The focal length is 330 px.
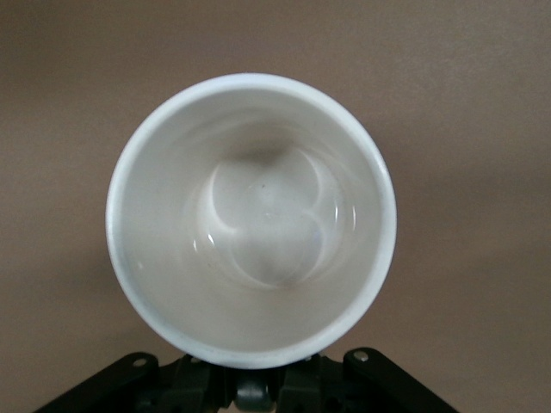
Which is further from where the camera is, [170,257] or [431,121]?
[431,121]

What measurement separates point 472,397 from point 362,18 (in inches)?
9.80

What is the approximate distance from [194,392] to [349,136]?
0.306ft

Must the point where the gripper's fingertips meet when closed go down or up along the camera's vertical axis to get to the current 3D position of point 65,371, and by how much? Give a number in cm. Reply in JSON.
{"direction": "down", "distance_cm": 5.5}

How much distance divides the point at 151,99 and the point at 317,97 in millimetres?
135

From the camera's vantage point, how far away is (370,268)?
0.113 m

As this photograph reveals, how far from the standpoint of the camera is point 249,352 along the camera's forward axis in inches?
4.21

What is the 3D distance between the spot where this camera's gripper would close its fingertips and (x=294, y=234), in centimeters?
5.5

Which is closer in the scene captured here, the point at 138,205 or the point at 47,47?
the point at 138,205

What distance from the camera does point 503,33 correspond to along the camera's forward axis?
19.0 cm

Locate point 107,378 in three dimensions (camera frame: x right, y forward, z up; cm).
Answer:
(-5.4, 10.5, -5.4)

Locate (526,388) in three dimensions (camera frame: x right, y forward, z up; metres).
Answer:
(0.160, 0.213, -0.116)

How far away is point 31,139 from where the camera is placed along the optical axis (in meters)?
0.214

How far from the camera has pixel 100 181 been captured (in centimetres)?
21.5

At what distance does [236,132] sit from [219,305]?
0.258 ft

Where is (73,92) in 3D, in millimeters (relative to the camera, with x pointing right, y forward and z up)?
(-129, 209, 73)

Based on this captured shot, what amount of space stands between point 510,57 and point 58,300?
32.4 cm

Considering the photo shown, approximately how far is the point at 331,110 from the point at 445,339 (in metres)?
0.179

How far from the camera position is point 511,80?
0.632 feet

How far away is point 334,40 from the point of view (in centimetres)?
19.6

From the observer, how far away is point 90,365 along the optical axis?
23.0 cm

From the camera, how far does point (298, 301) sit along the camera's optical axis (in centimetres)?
15.9

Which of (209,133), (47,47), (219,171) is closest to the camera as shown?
(209,133)

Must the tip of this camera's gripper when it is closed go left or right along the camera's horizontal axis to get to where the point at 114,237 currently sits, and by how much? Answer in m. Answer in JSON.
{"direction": "left", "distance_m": 0.045}

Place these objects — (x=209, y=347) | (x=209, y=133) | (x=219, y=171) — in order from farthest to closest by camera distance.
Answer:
(x=219, y=171) > (x=209, y=133) > (x=209, y=347)

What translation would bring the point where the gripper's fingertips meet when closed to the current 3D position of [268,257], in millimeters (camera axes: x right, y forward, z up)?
(6, 25, 32)

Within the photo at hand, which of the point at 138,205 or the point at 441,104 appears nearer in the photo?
the point at 138,205
